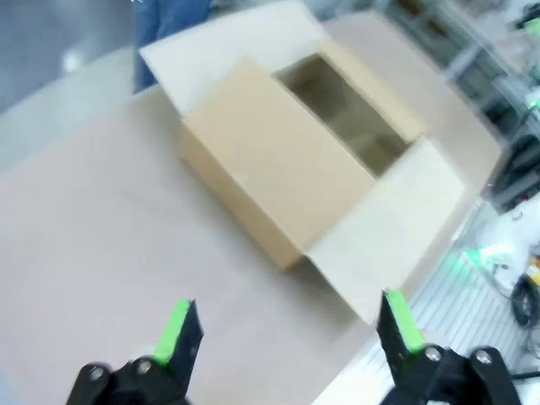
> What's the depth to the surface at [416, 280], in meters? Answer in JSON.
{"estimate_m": 0.553}
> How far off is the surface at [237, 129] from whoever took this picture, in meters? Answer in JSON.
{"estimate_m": 0.421}
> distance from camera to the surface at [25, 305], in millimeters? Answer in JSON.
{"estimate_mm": 373}
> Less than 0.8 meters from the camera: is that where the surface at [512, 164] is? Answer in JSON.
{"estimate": false}
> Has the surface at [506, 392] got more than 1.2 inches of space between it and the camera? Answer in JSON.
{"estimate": true}
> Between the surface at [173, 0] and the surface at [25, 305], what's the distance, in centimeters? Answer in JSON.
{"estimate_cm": 111.8}
